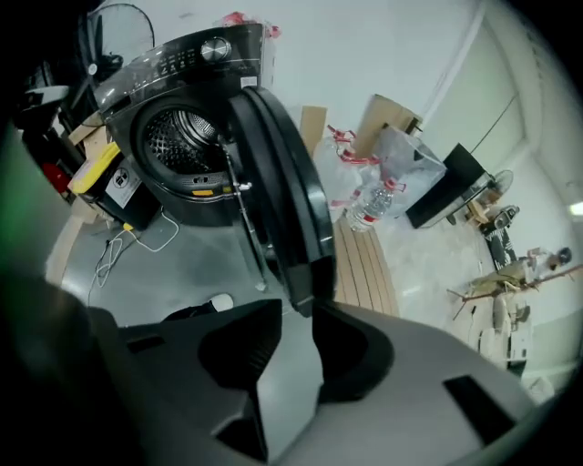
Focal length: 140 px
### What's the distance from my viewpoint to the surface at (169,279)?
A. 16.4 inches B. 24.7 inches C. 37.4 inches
B.

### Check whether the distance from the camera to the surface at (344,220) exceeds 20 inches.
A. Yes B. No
A.

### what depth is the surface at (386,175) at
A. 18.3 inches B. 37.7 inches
B.

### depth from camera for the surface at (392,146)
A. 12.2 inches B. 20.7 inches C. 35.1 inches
C.

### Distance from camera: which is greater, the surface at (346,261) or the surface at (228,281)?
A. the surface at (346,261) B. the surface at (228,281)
A.

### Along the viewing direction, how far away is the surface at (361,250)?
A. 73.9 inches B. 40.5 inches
B.

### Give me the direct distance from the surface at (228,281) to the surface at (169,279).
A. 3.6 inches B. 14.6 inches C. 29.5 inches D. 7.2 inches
B.

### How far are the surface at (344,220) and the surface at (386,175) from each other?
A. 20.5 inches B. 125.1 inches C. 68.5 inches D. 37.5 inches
A.

